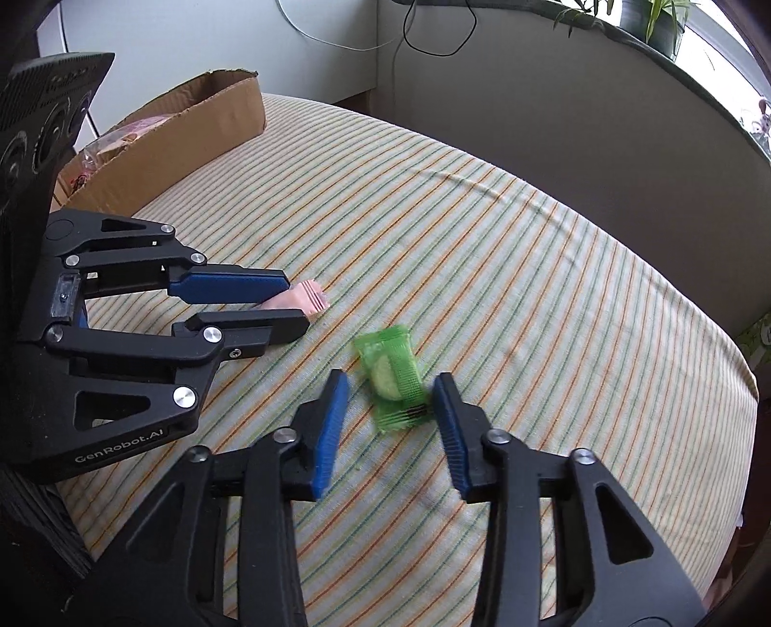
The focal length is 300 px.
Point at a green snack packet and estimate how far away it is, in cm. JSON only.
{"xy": [386, 356], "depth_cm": 12.6}
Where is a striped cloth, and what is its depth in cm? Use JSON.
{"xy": [555, 329], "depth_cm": 14.0}
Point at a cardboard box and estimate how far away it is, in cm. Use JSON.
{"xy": [218, 107], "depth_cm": 18.0}
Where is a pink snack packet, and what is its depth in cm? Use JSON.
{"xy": [306, 297], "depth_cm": 14.0}
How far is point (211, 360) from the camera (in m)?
0.088
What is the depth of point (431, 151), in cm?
21.7
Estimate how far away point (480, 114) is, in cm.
50.1
